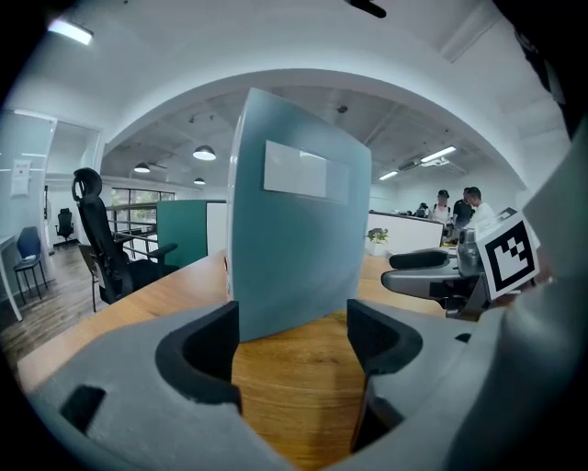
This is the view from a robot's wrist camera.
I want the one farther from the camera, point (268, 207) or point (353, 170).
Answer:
Point (353, 170).
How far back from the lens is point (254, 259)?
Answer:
14.2 centimeters.
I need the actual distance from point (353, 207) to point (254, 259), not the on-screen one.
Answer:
17.3 centimeters.
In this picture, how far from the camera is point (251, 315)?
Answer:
15.0 centimeters.
